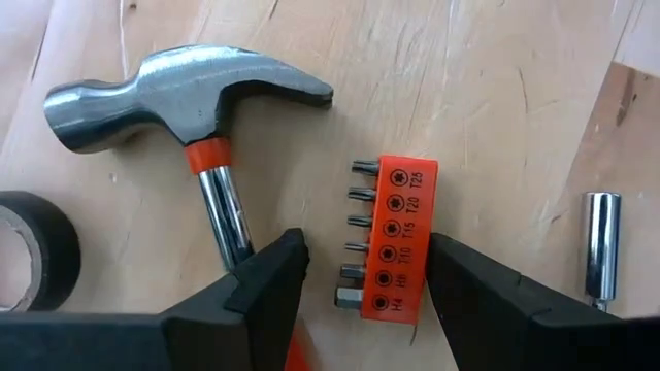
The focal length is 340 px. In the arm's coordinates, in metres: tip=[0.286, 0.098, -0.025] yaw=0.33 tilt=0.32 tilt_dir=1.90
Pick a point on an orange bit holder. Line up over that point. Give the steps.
Orange bit holder: at (397, 237)
Where the gripper would land: (363, 246)
Gap right in the picture: about 0.007 m
Gap up in the picture: about 0.006 m
Picture right, in the arm's axes = (cos(yaw), sin(yaw)) = (cos(0.33), sin(0.33)) = (0.946, 0.324)
Picture up, in the arm's axes = (-sin(yaw), cos(yaw)) = (-0.324, 0.946)
Move = gap right * picture right + gap up * picture up = 0.007 * (0.946, 0.324) + 0.006 * (-0.324, 0.946) = (0.005, 0.008) m
Target = tip + move = (0.286, 0.098) + (0.005, 0.008) = (0.291, 0.106) m
Length of the move = sqrt(0.005^2 + 0.008^2) = 0.009 m
Lined up already (within 0.02 m)? 0.009 < 0.02, so yes
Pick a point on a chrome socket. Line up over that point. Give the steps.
Chrome socket: at (600, 247)
Where the gripper would land: (363, 246)
Gap right in the picture: about 0.070 m
Gap up in the picture: about 0.001 m
Picture right, in the arm's axes = (cos(yaw), sin(yaw)) = (cos(0.33), sin(0.33)) = (0.946, 0.324)
Picture up, in the arm's axes = (-sin(yaw), cos(yaw)) = (-0.324, 0.946)
Move = gap right * picture right + gap up * picture up = 0.070 * (0.946, 0.324) + 0.001 * (-0.324, 0.946) = (0.066, 0.024) m
Target = tip + move = (0.286, 0.098) + (0.066, 0.024) = (0.352, 0.122) m
Length of the move = sqrt(0.066^2 + 0.024^2) = 0.070 m
Lined up already (within 0.02 m)? 0.070 >= 0.02, so no
